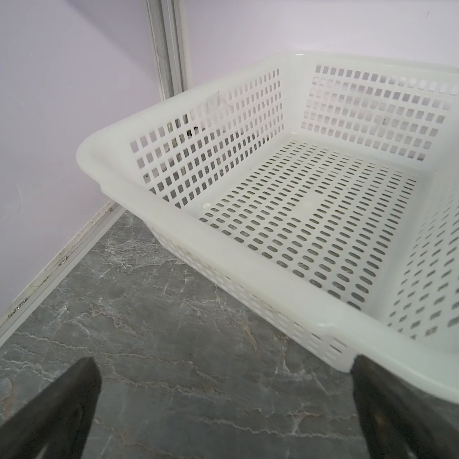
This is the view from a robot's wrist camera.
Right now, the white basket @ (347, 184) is 0.283 metres from the gripper tips.
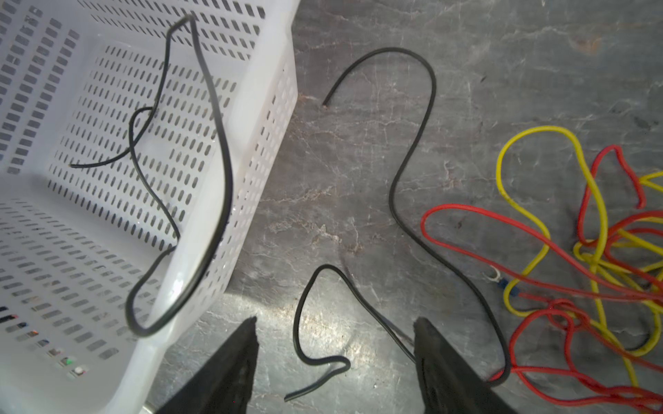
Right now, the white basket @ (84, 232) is 0.281 metres from the gripper tips.
